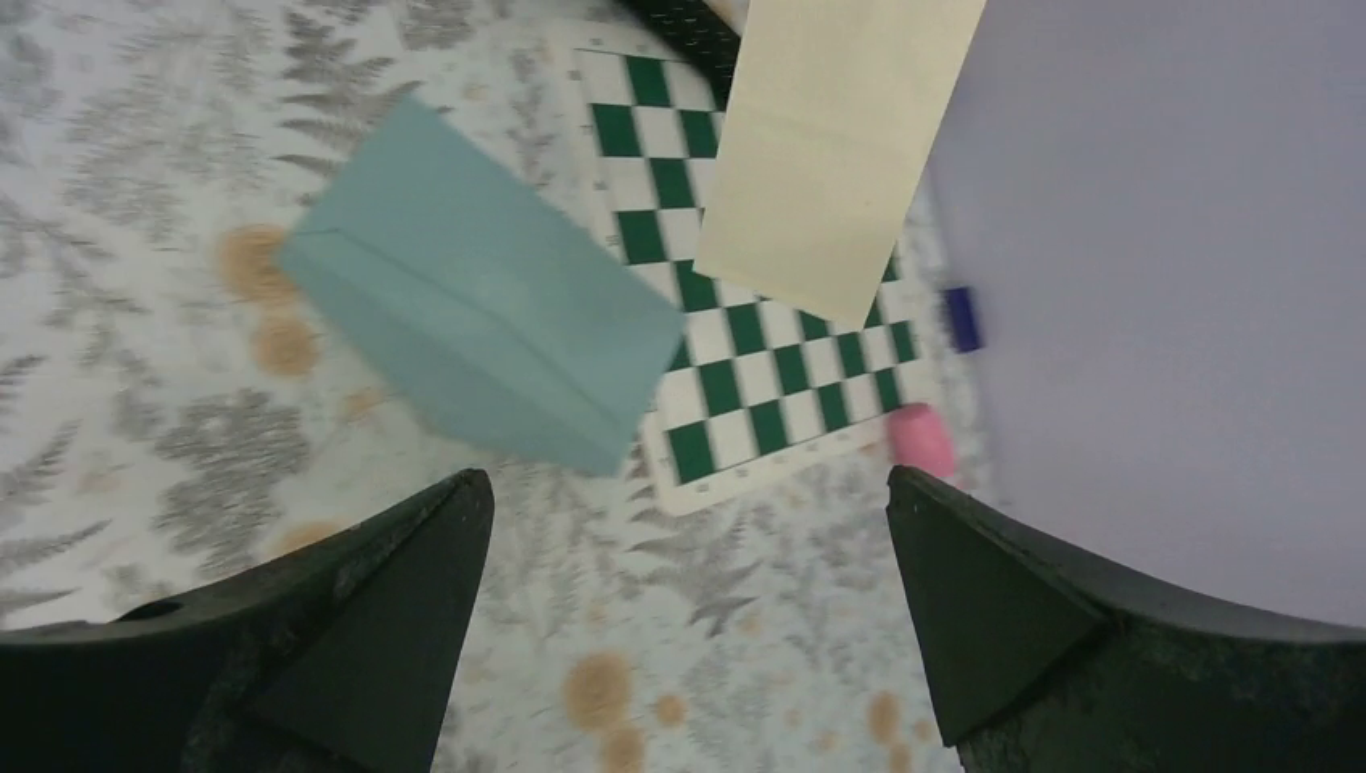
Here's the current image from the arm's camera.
The longest visible dimension of the envelope at pixel <514, 330> is 21.7 cm.
Between the chessboard and the envelope at pixel <514, 330>, the nearer to the camera turns out to be the envelope.
